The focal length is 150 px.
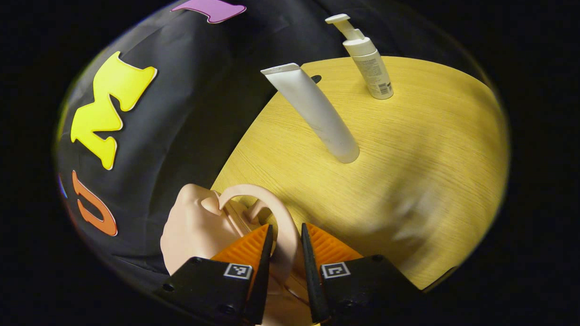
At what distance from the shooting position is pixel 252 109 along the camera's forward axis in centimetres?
40.9

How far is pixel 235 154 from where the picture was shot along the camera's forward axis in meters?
0.425

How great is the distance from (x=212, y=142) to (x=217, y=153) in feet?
0.137

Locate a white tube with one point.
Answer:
(319, 113)

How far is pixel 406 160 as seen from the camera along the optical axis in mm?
169

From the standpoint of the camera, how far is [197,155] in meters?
0.366

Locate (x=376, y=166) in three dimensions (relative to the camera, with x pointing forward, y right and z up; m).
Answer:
(0.197, 0.128, -0.007)

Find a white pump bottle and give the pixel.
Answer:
(371, 61)

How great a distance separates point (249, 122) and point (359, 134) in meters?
0.317

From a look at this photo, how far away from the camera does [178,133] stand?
30.6cm

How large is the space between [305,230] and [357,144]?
0.178 metres

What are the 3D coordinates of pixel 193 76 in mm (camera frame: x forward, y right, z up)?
(261, -245, 250)

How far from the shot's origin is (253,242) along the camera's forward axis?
10.1 centimetres

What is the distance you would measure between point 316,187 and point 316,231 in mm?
124

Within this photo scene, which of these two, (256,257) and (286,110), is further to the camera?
(286,110)

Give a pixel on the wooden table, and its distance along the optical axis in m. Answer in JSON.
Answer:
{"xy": [413, 146], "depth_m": 0.168}

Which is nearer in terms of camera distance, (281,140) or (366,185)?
(366,185)

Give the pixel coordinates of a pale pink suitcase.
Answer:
(196, 226)

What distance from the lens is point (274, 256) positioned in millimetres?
106

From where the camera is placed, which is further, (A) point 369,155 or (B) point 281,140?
(B) point 281,140

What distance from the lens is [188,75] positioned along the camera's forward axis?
25.2 centimetres
